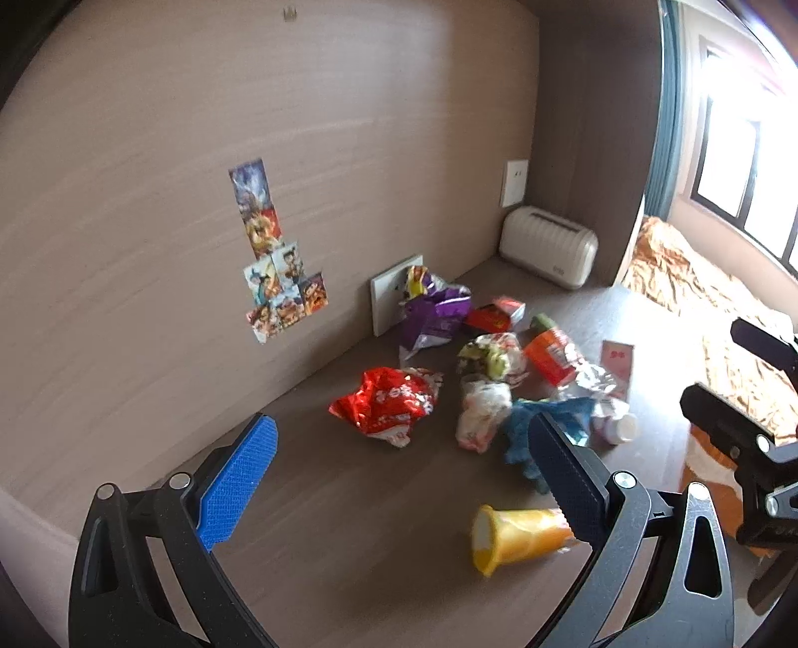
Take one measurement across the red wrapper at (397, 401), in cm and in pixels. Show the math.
Physical size ≈ 6.6 cm
Opposite edges: (361, 379), (423, 418)
Size in pixels = √((423 − 361)² + (418 − 379)²) = 73 px
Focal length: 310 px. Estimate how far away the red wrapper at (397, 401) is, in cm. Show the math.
Depth = focal length × physical size ÷ size in pixels = 310 × 6.6 ÷ 73 = 28.0 cm
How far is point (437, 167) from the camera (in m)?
0.324
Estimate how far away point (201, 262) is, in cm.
19.2
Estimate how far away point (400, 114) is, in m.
0.247
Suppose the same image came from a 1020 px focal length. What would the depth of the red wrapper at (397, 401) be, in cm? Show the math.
Depth = focal length × physical size ÷ size in pixels = 1020 × 6.6 ÷ 73 = 92.2 cm
